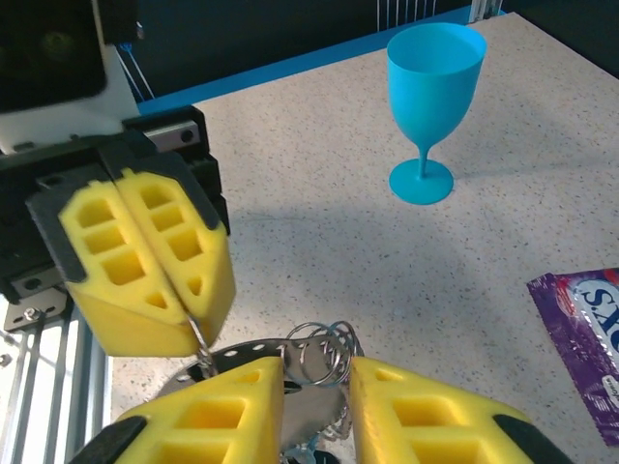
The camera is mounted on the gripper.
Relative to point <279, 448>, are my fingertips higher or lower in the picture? higher
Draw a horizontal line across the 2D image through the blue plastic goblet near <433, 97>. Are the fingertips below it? yes
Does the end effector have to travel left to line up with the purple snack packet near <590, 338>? no
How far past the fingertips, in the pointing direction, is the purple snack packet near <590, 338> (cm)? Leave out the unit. 16.7
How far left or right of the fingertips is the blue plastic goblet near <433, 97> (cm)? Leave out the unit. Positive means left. -10.1
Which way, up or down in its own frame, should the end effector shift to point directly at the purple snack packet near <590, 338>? down
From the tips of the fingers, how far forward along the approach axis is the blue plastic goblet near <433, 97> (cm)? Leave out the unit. 26.9
